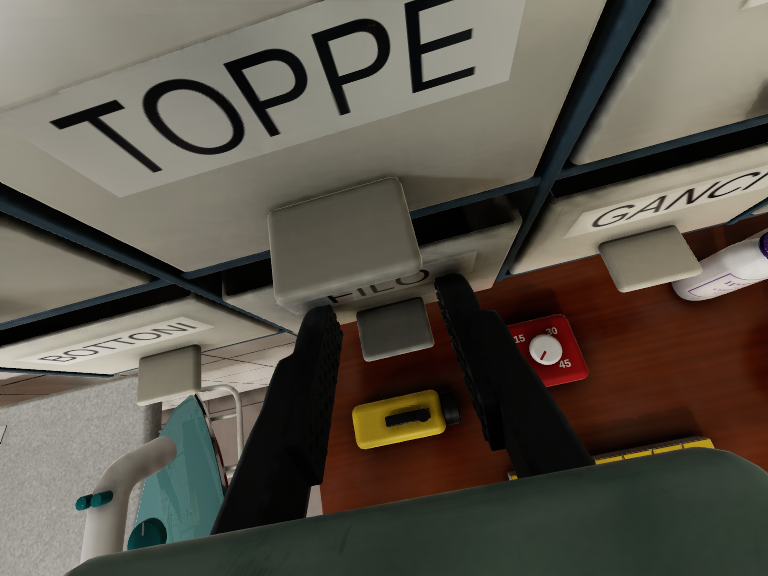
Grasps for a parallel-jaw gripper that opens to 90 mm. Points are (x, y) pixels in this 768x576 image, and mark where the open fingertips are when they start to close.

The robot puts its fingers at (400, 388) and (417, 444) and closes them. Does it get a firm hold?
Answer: Yes

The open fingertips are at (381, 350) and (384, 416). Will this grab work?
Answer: No

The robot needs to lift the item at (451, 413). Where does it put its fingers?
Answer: [[401, 387], [414, 447]]

